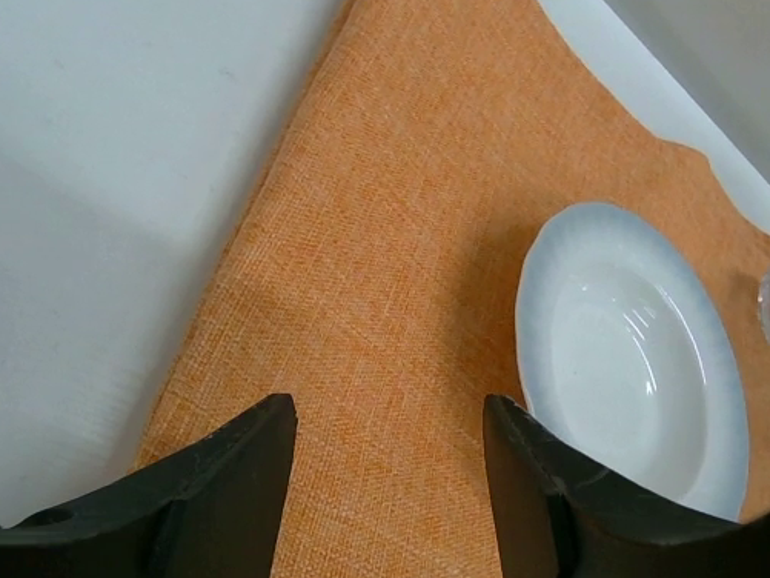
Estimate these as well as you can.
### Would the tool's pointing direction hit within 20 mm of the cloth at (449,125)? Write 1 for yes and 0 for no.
0

